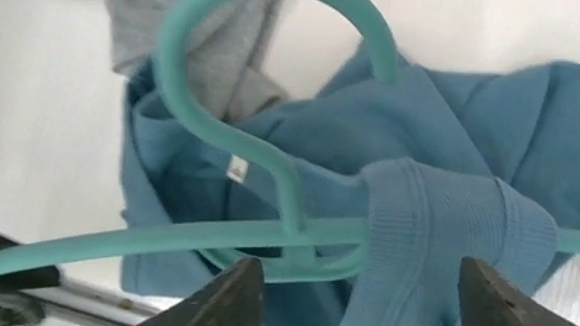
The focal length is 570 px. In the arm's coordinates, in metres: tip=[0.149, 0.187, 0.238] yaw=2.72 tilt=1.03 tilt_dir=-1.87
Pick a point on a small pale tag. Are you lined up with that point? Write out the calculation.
Small pale tag: at (235, 176)
Going straight down, the gripper lands at: (384, 270)
Offset right in the image ≈ -0.116 m
Offset up in the image ≈ 0.058 m
Image right, in the arm's axes = (cos(yaw), sin(yaw)) = (cos(2.72), sin(2.72)) = (-0.912, 0.409)
Image up, in the arm's axes = (-sin(yaw), cos(yaw)) = (-0.409, -0.912)
Move = offset right × image right + offset up × image up = -0.116 × (-0.912, 0.409) + 0.058 × (-0.409, -0.912) = (0.082, -0.100) m
Goal = tip + move = (0.149, 0.187) + (0.082, -0.100) = (0.231, 0.087) m
Distance to move = √(0.082² + (-0.100)²) = 0.129 m
Lined up (within 0.02 m)? 0.129 ≥ 0.02, so no
